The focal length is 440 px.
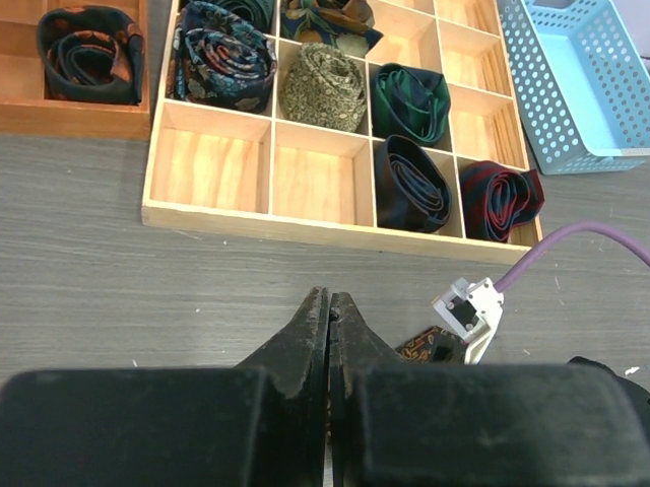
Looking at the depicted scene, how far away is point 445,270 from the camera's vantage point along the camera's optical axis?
514mm

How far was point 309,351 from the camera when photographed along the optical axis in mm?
91

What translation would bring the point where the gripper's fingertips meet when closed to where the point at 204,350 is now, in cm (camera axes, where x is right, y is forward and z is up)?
(-11.0, 25.2, -7.9)

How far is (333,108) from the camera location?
45.8cm

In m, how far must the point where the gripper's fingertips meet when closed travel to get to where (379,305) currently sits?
0.33

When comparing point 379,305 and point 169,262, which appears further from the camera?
point 379,305

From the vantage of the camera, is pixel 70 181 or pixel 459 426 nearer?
pixel 459 426

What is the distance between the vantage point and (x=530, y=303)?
21.15 inches

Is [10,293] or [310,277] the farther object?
[310,277]

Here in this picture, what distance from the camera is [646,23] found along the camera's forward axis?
0.75 metres

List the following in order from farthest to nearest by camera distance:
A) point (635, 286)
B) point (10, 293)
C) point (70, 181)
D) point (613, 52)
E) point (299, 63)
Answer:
point (613, 52) → point (635, 286) → point (299, 63) → point (70, 181) → point (10, 293)

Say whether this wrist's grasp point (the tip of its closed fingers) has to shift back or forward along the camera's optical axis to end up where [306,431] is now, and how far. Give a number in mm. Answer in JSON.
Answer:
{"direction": "back", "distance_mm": 95}

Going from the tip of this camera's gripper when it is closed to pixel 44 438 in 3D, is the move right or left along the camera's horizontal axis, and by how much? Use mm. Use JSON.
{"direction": "left", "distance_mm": 21}

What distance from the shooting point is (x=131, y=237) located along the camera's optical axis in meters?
0.41

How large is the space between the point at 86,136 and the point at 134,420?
0.47m

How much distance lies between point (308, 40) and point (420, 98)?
147 millimetres

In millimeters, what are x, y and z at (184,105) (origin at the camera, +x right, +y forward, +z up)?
(-135, 423, 133)

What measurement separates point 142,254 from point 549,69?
557mm

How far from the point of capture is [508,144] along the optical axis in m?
0.58

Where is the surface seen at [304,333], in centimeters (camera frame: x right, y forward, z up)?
(-0.5, 10.3, -2.1)

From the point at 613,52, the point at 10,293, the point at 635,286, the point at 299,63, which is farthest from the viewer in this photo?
the point at 613,52

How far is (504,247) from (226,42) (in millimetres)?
369

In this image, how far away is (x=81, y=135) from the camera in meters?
0.43

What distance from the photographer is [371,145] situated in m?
0.47

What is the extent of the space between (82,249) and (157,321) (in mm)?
94

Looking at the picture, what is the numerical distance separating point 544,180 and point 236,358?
1.615ft

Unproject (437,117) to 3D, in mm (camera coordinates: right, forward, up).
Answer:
(133, 517, 150)
